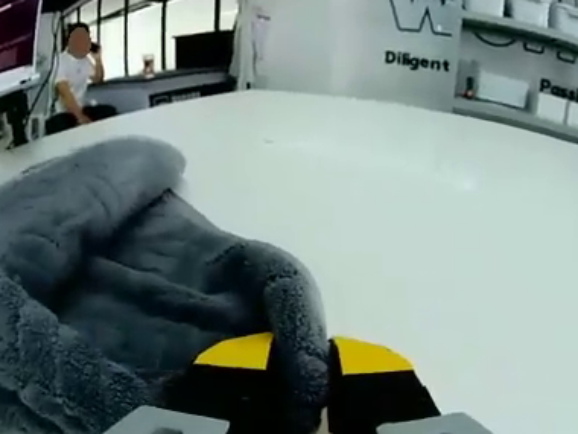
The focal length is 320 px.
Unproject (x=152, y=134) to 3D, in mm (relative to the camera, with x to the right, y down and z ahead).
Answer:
(-240, -140, 517)

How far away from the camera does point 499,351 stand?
0.14 m

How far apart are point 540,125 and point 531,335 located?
217.0 cm

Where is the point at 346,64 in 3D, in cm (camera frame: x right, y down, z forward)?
(46.3, -123.2, 238.1)

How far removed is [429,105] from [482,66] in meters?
0.56

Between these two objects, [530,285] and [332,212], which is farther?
[332,212]

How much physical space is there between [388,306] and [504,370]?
79mm

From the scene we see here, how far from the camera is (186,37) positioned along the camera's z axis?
3.47 m

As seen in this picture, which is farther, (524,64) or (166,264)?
(524,64)

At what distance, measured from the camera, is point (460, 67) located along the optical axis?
1.94m

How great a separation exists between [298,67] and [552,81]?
2092mm

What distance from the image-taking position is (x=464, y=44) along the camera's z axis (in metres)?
1.91

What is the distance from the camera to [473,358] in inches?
5.36

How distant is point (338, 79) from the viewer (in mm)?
2409

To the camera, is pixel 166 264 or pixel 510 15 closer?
pixel 166 264

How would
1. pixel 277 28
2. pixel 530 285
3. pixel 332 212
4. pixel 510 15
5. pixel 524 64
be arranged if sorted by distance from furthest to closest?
1. pixel 277 28
2. pixel 524 64
3. pixel 510 15
4. pixel 332 212
5. pixel 530 285

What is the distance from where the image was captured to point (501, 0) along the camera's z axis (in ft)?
4.39

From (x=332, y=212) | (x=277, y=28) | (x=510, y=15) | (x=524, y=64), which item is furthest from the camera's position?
(x=277, y=28)

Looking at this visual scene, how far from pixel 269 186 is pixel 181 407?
27.3cm

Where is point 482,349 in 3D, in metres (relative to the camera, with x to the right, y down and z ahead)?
(0.103, 0.074, 0.140)

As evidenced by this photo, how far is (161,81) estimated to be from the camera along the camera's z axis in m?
2.05

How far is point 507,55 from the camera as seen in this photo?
5.839 feet

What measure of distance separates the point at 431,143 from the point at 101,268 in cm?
50.0
